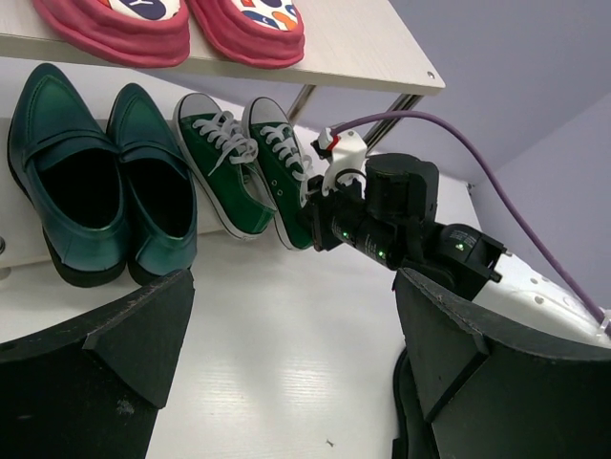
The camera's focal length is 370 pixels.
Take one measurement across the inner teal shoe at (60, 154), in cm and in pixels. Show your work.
True size ~ 25.9 cm
Edges: (27, 81), (117, 276)
Apparent size = sqrt((117 - 27)**2 + (276 - 81)**2) = 215 px
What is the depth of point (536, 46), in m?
0.711
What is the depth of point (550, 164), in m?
0.905
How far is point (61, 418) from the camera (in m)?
0.071
